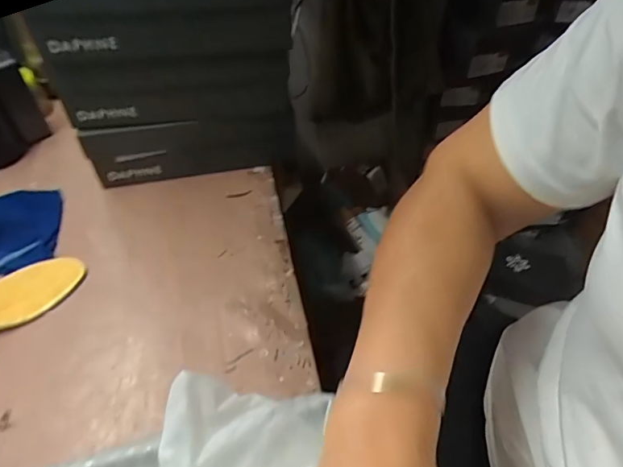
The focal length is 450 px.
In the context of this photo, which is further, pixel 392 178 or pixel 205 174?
pixel 392 178

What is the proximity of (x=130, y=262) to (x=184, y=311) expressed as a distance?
11.2 centimetres

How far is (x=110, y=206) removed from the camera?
65.9 cm

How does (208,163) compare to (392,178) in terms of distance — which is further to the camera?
(392,178)

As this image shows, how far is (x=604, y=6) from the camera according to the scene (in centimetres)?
22.8

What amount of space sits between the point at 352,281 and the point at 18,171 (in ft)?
2.051

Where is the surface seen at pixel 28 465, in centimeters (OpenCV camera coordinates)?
(-25.2, 20.9, 41.5)

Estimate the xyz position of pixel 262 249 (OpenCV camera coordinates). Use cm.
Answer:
(-6.3, 2.1, 59.0)

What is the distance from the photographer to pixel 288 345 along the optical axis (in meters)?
0.495

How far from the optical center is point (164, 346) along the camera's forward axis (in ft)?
1.654

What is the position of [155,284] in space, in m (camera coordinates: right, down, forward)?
(-0.191, 0.064, 0.567)

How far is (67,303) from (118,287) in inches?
2.19

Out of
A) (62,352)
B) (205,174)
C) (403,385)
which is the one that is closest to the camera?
(403,385)

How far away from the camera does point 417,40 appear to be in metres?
1.049

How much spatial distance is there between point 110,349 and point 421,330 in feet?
1.263

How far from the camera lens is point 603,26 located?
0.730 ft

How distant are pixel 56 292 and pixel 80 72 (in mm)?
264

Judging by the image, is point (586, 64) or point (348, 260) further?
point (348, 260)

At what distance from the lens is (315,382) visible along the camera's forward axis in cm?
46.8

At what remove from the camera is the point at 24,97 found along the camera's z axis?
0.713 meters

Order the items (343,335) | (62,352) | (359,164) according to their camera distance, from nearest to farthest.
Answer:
(62,352) → (343,335) → (359,164)

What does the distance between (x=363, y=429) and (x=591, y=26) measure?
237 mm

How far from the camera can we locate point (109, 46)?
533 mm
